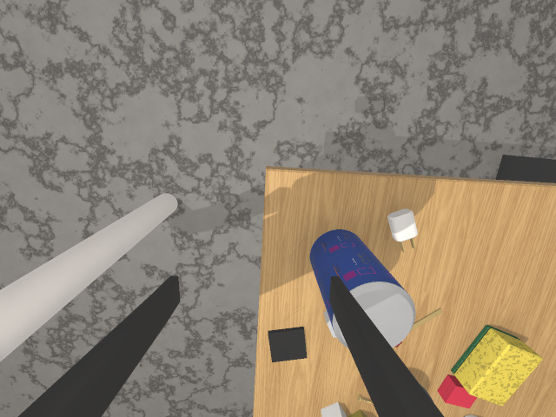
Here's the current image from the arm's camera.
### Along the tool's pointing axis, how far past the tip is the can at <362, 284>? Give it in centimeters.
4.2 cm

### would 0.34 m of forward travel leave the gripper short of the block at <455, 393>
no

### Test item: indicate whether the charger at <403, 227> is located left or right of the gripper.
right

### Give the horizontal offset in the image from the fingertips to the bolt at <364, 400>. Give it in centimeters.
14.0 cm right

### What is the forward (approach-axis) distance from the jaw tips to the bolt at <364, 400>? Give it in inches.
6.8 in

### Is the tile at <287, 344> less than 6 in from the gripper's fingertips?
no

